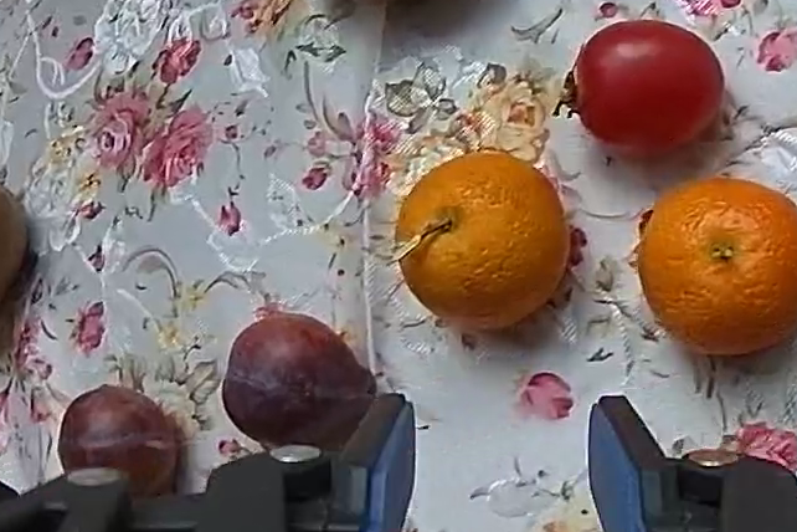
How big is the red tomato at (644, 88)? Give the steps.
True size ~ 3.8 cm
Opposite edges: (572, 67), (721, 112)
Apparent size = sqrt((721 - 572)**2 + (112 - 67)**2) = 156 px
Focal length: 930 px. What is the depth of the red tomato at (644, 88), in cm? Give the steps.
Distance from the camera = focal length * true size / apparent size = 930 * 3.8 / 156 = 22.7 cm
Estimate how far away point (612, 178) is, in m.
0.240
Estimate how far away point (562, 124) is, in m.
0.248
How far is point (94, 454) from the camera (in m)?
0.241
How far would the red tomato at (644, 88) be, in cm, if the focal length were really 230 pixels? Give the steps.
Distance from the camera = focal length * true size / apparent size = 230 * 3.8 / 156 = 5.6 cm
